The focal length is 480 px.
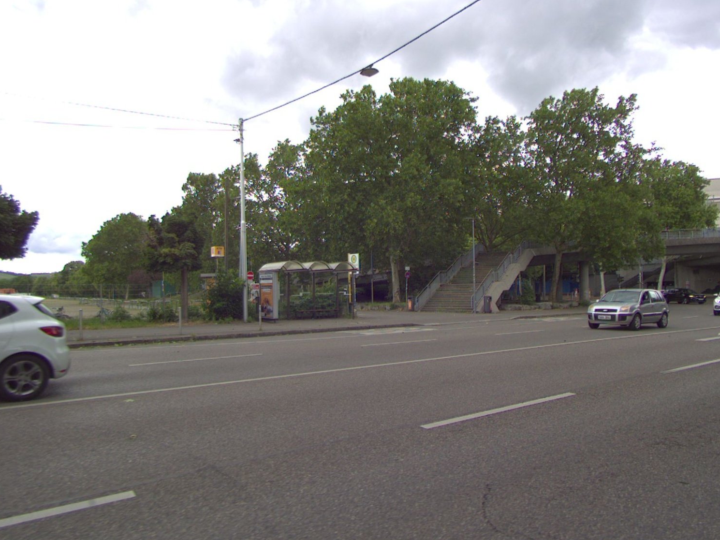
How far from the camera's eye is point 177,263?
737 inches

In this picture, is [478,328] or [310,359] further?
[478,328]

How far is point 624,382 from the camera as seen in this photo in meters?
7.58

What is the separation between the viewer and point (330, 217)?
3515 cm

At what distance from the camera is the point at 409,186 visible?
3280 centimetres

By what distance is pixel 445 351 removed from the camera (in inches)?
420

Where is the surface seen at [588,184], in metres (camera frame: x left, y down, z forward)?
(-17.39, -6.27, 38.04)

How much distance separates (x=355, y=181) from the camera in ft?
112

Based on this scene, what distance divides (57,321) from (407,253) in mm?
32041

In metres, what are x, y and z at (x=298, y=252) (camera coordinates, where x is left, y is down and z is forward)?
(6.93, -1.85, 52.47)

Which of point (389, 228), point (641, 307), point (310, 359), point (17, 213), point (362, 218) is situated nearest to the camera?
point (310, 359)

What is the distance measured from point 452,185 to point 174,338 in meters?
22.5

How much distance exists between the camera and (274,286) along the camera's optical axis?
2113cm

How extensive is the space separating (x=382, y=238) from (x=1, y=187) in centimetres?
2226

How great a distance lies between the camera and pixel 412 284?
43.8 metres

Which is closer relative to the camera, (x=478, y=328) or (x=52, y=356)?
(x=52, y=356)

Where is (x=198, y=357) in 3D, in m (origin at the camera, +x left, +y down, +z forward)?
(3.37, 1.75, 9.70)

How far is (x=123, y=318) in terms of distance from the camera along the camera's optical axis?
6952mm

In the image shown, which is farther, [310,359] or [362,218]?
[362,218]

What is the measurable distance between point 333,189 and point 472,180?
32.4ft

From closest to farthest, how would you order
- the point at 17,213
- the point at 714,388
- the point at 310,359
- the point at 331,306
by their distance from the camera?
the point at 714,388, the point at 310,359, the point at 17,213, the point at 331,306

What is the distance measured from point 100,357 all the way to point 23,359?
983mm

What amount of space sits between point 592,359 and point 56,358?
9.39 m
